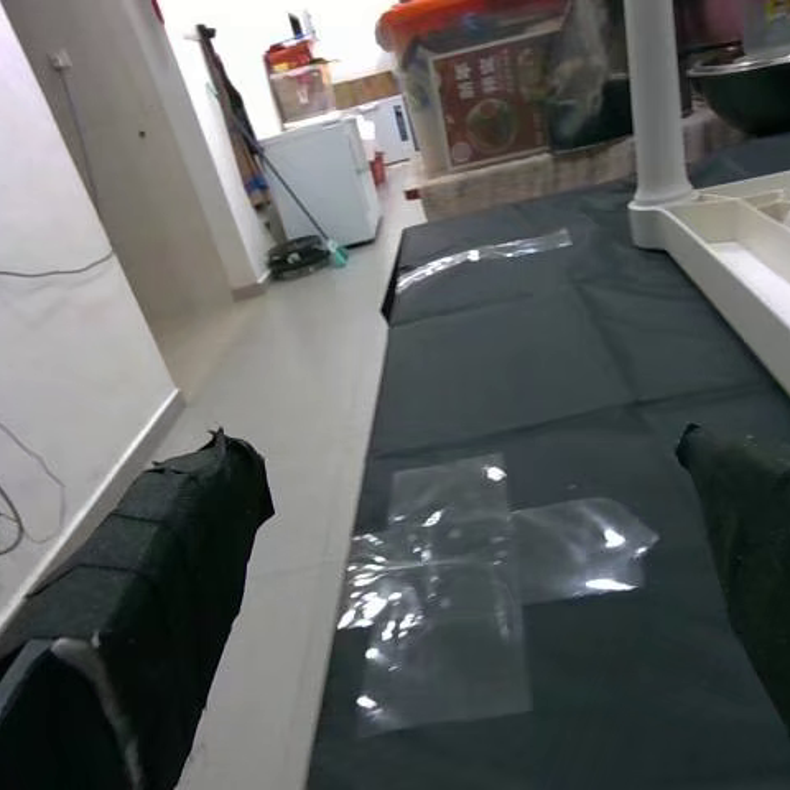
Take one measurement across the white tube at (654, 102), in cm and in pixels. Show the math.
Real span ≈ 3.6 cm
Endpoints: (632, 104), (680, 101)
Span in pixels = sqrt((680 - 632)^2 + (104 - 101)^2) = 48 px
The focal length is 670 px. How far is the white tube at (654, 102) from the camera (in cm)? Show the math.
Distance from the camera = focal length * real span / span in pixels = 670 * 3.6 / 48 = 50.2 cm
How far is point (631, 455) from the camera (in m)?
0.300
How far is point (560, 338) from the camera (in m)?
0.429
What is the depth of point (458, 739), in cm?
19.6
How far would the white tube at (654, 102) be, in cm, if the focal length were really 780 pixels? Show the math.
Distance from the camera = focal length * real span / span in pixels = 780 * 3.6 / 48 = 58.5 cm
